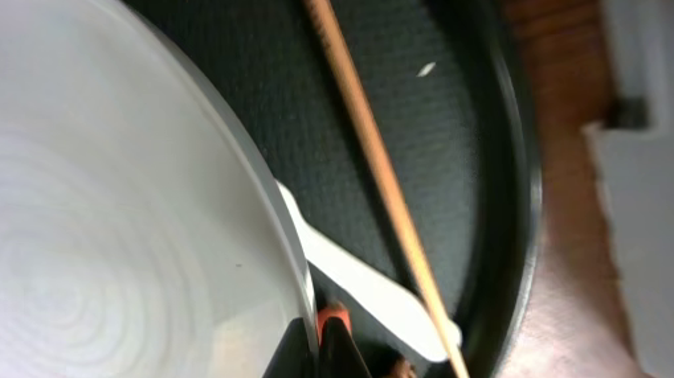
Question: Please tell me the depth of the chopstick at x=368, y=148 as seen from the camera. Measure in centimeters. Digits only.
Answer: 17.9

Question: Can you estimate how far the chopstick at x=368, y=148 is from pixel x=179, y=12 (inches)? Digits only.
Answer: 3.5

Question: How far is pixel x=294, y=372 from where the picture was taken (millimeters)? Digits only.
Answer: 69

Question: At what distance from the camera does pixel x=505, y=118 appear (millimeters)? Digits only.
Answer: 185

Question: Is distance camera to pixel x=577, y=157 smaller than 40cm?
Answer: yes

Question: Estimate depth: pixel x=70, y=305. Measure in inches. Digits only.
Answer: 5.2

